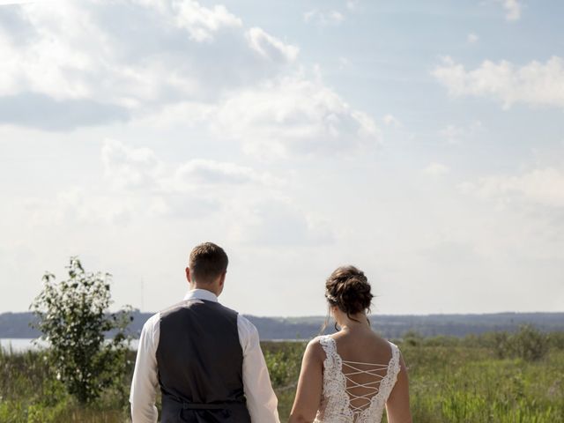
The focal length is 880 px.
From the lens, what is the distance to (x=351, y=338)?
15.7 ft

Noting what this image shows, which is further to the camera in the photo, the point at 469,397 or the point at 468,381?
the point at 468,381

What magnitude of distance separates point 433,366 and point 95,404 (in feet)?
32.7

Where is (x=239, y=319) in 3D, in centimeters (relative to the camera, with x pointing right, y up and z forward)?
(-23, -57, 464)

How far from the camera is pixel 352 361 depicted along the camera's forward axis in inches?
189

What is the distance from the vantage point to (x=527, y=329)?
25.4 metres

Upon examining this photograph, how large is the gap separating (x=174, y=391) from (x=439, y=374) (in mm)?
13079

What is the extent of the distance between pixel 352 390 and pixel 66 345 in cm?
849

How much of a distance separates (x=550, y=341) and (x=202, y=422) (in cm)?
2272

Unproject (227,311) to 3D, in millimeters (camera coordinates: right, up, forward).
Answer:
(-287, -529, 4637)

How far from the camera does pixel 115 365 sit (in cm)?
1260

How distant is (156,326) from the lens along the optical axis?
459 cm

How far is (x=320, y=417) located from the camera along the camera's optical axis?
497 cm

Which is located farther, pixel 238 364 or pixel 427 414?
pixel 427 414

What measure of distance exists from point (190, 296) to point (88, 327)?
8415mm

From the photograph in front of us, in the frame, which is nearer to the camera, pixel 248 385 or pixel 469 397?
pixel 248 385

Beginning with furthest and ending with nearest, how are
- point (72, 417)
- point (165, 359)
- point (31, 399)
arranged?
point (31, 399), point (72, 417), point (165, 359)

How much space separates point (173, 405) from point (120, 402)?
8279 millimetres

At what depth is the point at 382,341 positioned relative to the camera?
15.8ft

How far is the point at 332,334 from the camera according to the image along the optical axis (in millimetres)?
4789

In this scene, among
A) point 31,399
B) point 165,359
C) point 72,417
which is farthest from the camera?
point 31,399

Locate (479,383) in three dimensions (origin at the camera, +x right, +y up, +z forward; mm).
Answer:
(2963, -2580, 13133)

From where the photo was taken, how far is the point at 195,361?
4484 mm
